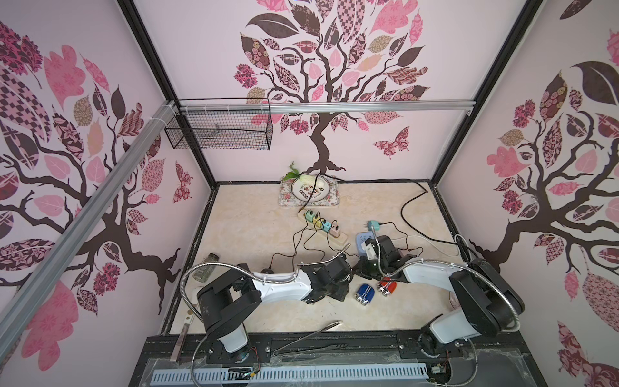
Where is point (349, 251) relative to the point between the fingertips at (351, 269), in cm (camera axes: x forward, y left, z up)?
7.0, -0.4, 5.8
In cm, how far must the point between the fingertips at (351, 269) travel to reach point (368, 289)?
10.1
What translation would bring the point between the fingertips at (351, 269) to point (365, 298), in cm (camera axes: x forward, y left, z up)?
-8.6, -3.8, -7.9
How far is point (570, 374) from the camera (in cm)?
63.2
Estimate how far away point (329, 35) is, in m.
0.772
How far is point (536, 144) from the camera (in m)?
0.710
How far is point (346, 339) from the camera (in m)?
0.782
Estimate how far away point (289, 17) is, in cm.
72.7
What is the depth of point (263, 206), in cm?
113.8
